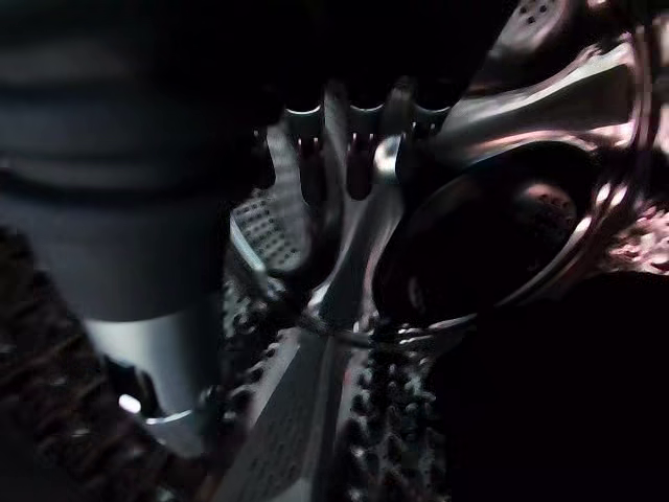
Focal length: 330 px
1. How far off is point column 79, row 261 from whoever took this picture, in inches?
Its depth is about 2.4 in.
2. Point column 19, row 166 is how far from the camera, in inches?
Estimated at 2.0 in.
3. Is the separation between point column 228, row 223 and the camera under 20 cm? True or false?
True.
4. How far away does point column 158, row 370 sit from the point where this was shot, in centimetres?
8.0 cm.
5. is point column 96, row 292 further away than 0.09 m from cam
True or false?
False.
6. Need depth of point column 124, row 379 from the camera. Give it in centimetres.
Somewhere near 7.9 cm.
